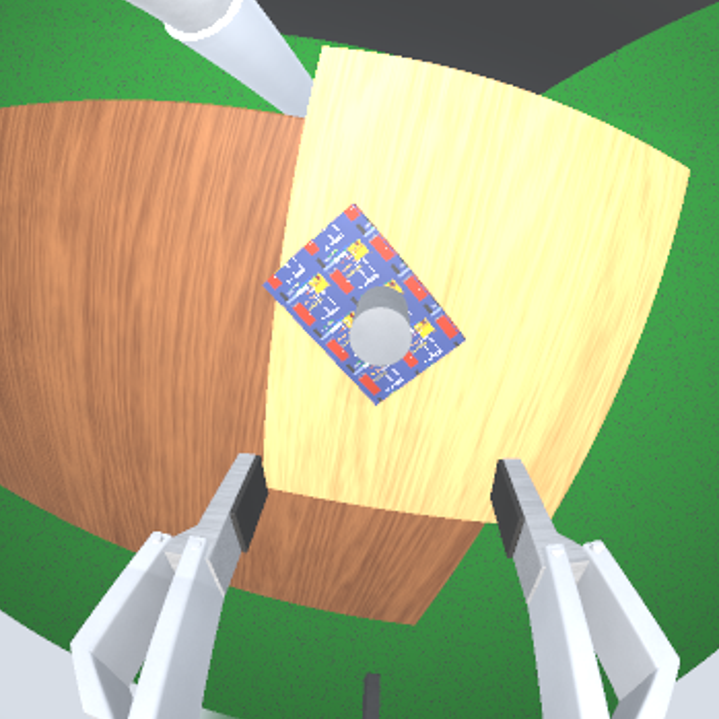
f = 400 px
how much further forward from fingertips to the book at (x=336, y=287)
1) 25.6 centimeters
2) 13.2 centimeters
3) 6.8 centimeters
1
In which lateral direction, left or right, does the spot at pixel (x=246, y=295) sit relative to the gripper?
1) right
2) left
2
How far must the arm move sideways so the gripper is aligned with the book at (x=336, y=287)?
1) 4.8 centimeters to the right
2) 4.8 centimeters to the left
2
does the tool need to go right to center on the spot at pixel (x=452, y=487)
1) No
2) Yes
2
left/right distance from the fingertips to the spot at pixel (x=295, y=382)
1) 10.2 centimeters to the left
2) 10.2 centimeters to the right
1
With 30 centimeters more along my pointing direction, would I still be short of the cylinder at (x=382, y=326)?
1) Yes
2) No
2
